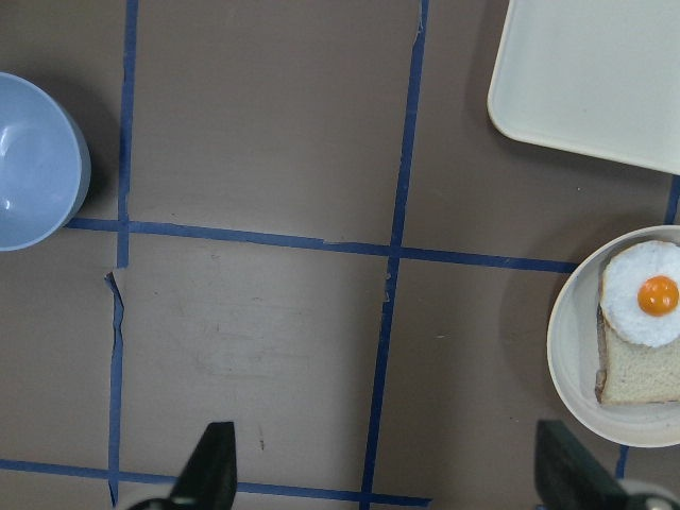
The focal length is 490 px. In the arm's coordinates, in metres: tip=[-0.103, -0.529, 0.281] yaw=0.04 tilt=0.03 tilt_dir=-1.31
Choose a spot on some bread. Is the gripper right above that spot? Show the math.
Bread: pixel (635, 374)
Going straight down, the gripper lands at: (355, 279)
Offset right in the picture ~ 0.249 m
Offset up in the picture ~ -0.087 m
Picture right, in the arm's axes = (cos(yaw), sin(yaw)) = (cos(0.04), sin(0.04)) = (0.999, 0.040)
Picture up, in the arm's axes = (-sin(yaw), cos(yaw)) = (-0.040, 0.999)
Move = offset right * picture right + offset up * picture up = 0.249 * (0.999, 0.040) + (-0.087) * (-0.040, 0.999) = (0.252, -0.077) m
New position = tip + move = (-0.103, -0.529) + (0.252, -0.077) = (0.149, -0.606) m
Distance to move = sqrt(0.252**2 + (-0.077)**2) = 0.264 m
Lined up (within 0.02 m)? 0.264 >= 0.02, so no
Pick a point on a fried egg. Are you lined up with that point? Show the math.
Fried egg: pixel (641, 278)
Going straight down, the gripper lands at: (355, 279)
Offset right in the picture ~ 0.241 m
Offset up in the picture ~ 0.002 m
Picture right, in the arm's axes = (cos(yaw), sin(yaw)) = (cos(0.04), sin(0.04)) = (0.999, 0.040)
Picture up, in the arm's axes = (-sin(yaw), cos(yaw)) = (-0.040, 0.999)
Move = offset right * picture right + offset up * picture up = 0.241 * (0.999, 0.040) + 0.002 * (-0.040, 0.999) = (0.241, 0.012) m
New position = tip + move = (-0.103, -0.529) + (0.241, 0.012) = (0.138, -0.517) m
Distance to move = sqrt(0.241**2 + 0.012**2) = 0.241 m
Lined up (within 0.02 m)? 0.241 >= 0.02, so no
